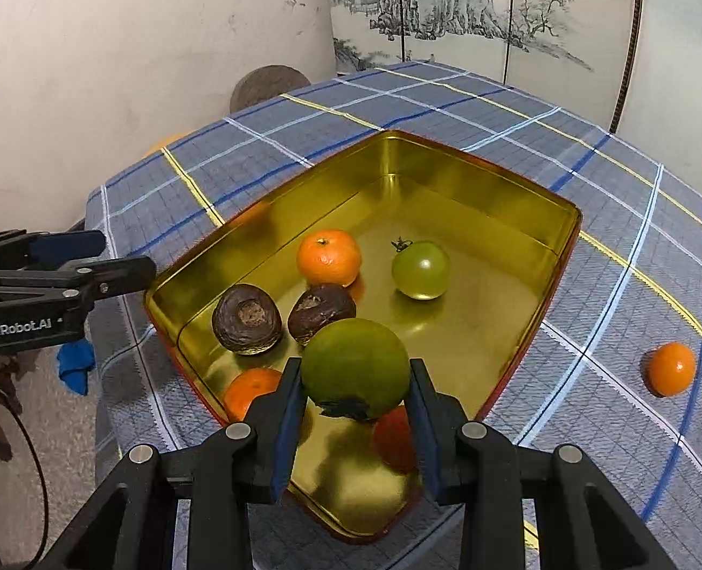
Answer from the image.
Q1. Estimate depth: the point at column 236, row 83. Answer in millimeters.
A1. Approximately 1349 mm

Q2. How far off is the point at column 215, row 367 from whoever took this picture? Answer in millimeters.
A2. Approximately 186 mm

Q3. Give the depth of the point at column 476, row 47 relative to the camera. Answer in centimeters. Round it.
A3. Approximately 91 cm

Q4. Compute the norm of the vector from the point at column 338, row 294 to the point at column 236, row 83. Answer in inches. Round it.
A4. Approximately 64 in

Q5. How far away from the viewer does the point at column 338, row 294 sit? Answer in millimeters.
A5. Approximately 179 mm

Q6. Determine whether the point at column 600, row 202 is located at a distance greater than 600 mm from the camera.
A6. No

